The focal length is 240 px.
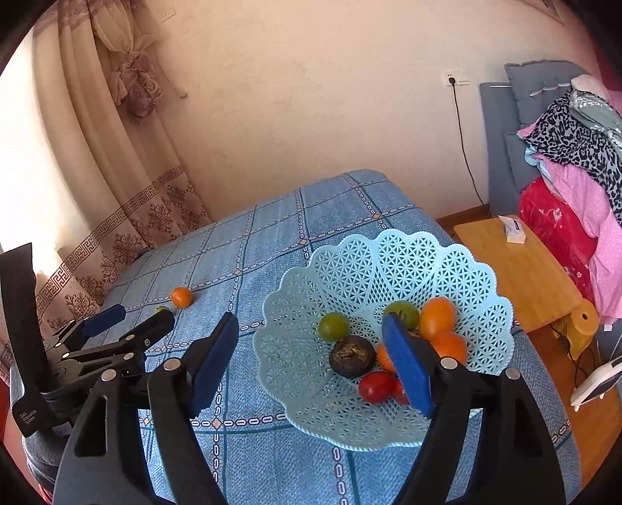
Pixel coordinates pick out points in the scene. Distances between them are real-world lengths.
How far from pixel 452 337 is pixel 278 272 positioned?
0.869 feet

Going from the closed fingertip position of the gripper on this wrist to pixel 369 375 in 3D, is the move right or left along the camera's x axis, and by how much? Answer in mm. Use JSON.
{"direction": "right", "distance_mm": 47}

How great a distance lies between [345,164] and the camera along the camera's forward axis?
1148 mm

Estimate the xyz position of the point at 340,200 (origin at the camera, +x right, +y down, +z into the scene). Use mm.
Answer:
(62, -104, 448)

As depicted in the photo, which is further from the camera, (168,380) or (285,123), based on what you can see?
(285,123)

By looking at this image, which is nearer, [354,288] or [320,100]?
[354,288]

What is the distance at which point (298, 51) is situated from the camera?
0.81 meters

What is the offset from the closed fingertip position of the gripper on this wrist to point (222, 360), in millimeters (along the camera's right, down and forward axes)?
(-38, 9, -39)

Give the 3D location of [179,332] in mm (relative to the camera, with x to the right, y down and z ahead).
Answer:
(-209, 125, 331)

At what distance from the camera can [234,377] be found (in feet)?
0.79

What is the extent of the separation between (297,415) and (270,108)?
1.18 metres

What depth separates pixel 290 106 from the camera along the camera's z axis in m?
0.97

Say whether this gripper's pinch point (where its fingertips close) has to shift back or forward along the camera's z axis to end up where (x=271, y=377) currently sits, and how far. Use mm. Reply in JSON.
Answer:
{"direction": "forward", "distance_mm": 33}

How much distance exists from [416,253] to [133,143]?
44.90 inches

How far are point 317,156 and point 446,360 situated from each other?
1.18 m

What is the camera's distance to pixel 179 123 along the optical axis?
968 millimetres

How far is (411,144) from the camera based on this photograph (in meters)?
1.08

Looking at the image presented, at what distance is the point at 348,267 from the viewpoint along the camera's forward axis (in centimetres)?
26.4

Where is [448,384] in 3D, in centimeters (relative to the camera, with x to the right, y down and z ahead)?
(4.7, 4.3, 6.1)

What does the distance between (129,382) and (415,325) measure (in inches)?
8.09

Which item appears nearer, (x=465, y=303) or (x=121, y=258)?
(x=465, y=303)

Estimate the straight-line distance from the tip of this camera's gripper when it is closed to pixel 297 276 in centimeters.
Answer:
11.9

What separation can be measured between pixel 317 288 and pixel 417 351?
0.575 feet

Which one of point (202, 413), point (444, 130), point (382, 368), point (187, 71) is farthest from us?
point (444, 130)

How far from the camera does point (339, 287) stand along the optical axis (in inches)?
10.19

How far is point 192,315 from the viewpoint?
354 mm

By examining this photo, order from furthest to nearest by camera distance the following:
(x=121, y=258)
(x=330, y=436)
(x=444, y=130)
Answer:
(x=444, y=130), (x=121, y=258), (x=330, y=436)
